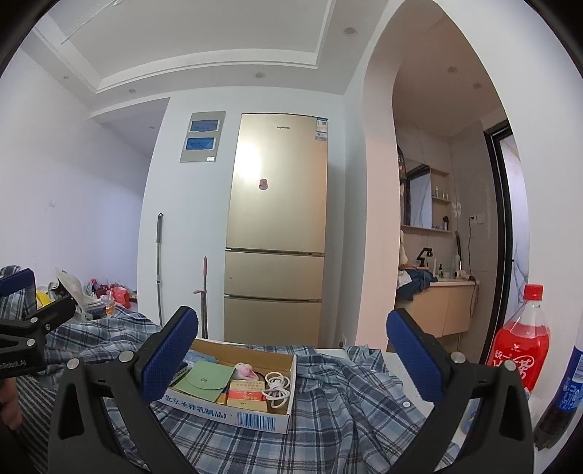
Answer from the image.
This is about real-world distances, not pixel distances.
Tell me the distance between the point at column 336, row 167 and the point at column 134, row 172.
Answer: 3.10 m
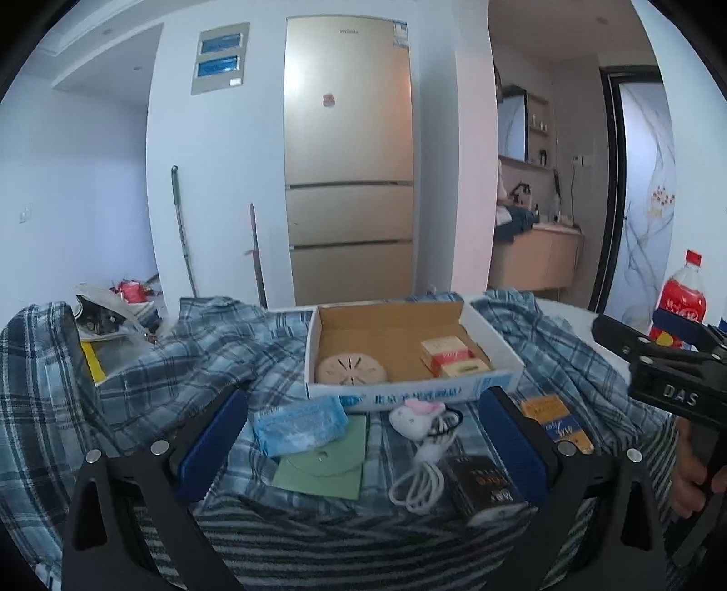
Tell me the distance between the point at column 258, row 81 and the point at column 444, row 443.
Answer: 1.80 m
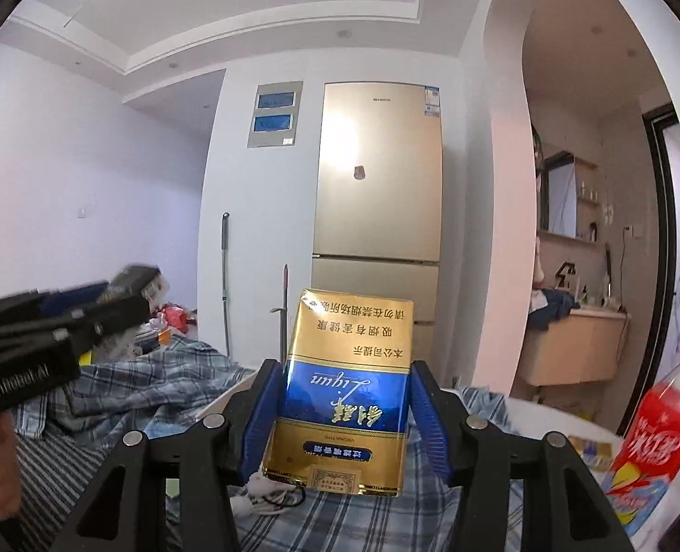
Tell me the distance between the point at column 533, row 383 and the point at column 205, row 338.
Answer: 2.07 m
